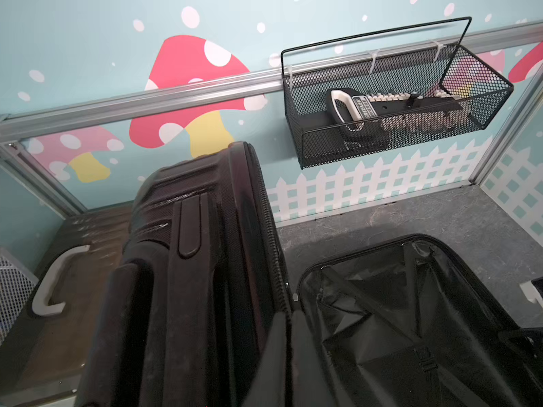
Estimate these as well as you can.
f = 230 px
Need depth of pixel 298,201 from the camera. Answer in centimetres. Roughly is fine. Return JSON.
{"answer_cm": 71}
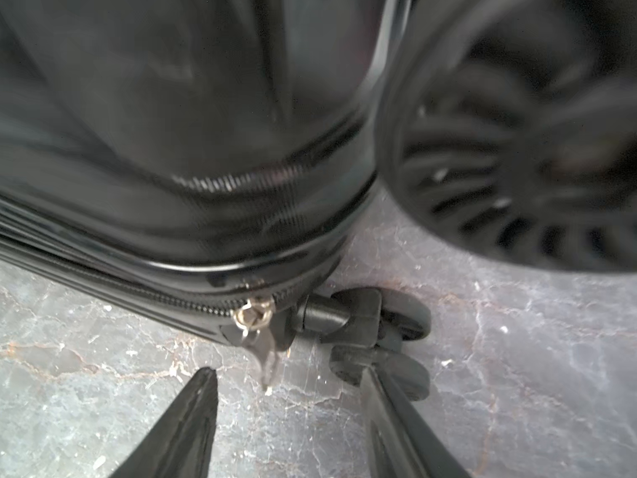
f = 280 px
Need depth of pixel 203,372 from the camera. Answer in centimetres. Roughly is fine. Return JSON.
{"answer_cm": 9}
